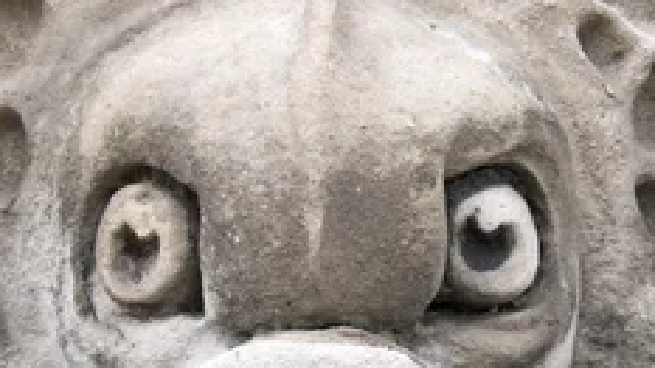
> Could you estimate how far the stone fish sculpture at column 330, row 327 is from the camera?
I'd estimate 101.2 centimetres.
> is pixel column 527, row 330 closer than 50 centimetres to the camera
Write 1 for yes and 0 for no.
0
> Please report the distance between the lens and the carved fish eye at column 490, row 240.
104.6 centimetres from the camera.
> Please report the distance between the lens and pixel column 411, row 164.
101.2 centimetres from the camera.
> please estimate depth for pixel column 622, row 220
The depth is 107.8 centimetres.
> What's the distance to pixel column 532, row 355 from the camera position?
It's 105.0 centimetres away.
